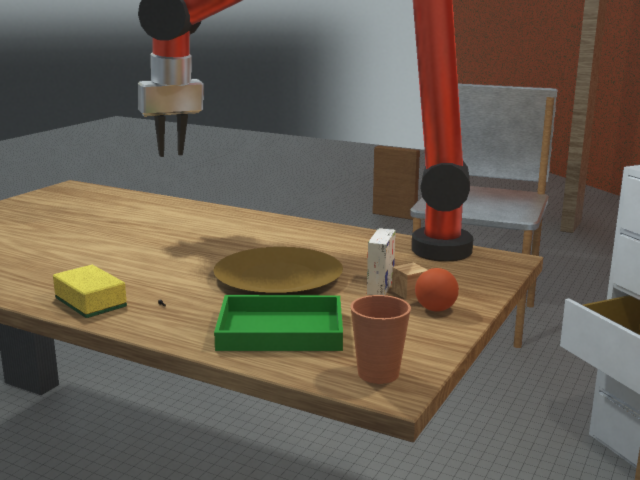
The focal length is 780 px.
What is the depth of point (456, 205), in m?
1.388
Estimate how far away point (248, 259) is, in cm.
139.4
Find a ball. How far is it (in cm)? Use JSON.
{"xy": [436, 289], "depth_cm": 117.1}
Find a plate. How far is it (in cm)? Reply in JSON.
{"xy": [278, 269], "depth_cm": 136.6}
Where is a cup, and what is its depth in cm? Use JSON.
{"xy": [379, 336], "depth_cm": 96.2}
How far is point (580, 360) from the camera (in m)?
2.648
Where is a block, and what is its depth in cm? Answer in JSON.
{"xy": [406, 279], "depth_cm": 124.2}
